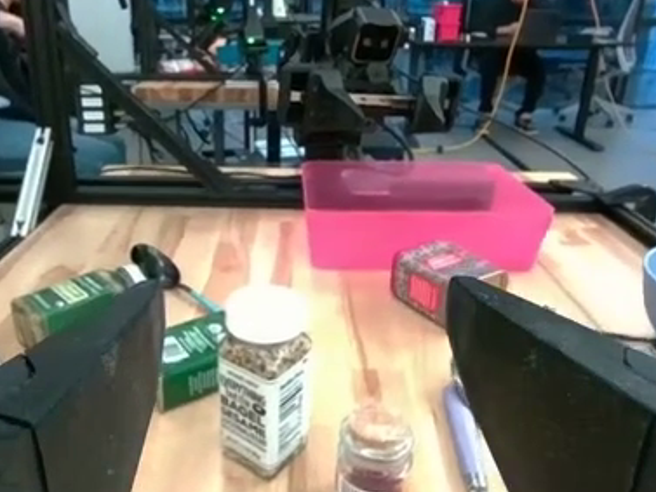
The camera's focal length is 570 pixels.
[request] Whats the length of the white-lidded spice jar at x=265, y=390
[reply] Looks like 113 millimetres.
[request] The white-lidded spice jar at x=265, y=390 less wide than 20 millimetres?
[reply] Nope.
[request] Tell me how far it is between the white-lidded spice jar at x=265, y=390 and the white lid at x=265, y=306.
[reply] I get 45 millimetres.
